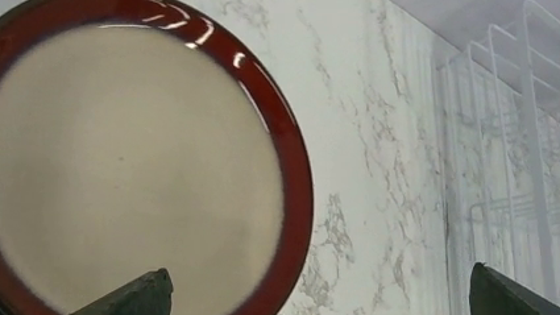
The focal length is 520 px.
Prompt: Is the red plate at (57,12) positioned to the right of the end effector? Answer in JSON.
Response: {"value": false}

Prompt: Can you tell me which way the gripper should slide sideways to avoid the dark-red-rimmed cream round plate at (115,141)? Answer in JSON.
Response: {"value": "right"}

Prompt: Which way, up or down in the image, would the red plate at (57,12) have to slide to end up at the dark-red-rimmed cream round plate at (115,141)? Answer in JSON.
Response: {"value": "down"}

